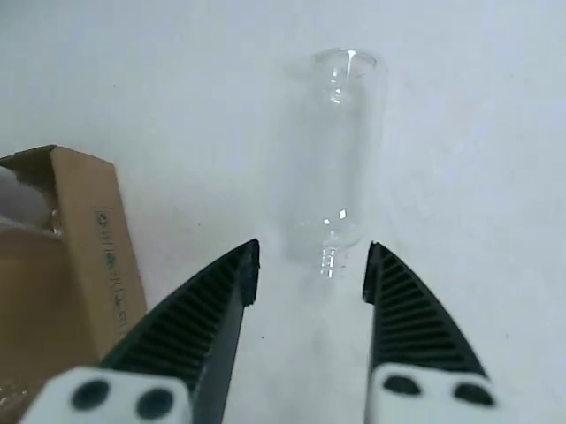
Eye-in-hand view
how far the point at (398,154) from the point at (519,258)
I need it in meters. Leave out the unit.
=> 0.087
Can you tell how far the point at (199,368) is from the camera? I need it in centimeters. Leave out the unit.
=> 8.7
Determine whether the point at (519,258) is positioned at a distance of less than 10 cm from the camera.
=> Nope.
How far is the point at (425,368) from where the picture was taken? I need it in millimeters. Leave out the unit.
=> 83
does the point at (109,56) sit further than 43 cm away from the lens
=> Nope.
